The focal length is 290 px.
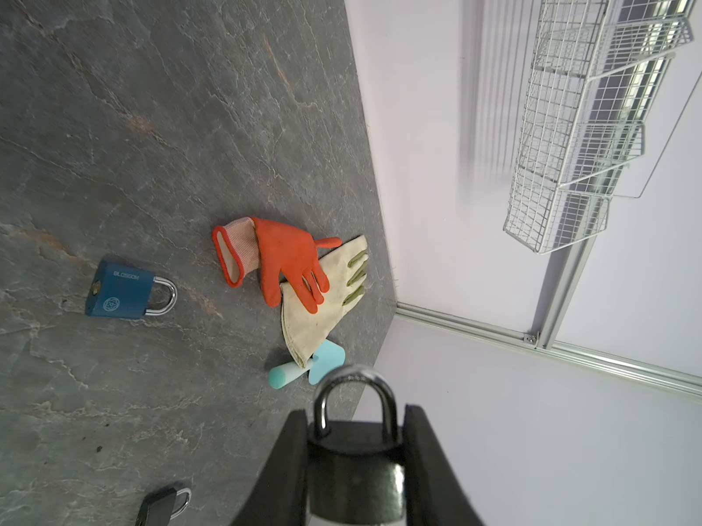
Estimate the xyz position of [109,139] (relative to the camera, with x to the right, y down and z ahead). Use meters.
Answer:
(-0.175, -0.084, 0.211)

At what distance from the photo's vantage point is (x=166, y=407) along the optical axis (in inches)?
11.14

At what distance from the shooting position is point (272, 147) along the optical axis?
0.350 metres

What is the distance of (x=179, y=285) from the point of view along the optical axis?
0.276 meters

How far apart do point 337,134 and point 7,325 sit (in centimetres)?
41.0

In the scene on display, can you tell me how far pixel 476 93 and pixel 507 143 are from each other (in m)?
0.097

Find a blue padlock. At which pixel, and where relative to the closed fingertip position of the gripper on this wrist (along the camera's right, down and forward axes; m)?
[127,296], offset (-0.170, -0.026, 0.131)

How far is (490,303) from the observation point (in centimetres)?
78.7

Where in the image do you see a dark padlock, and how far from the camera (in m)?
(356, 474), 0.078 m

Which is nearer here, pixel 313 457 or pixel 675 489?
pixel 313 457

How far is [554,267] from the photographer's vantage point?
0.625 meters

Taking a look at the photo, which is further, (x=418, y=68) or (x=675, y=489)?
(x=675, y=489)

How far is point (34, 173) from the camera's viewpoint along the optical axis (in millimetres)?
181

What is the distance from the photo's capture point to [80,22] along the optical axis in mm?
187

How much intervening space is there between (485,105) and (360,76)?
217 mm

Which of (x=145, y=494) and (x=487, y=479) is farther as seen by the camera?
(x=487, y=479)

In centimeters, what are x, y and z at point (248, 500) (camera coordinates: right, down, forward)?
(-2.1, 4.6, 6.1)

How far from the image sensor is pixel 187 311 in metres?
0.286

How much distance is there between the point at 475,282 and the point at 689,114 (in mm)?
455
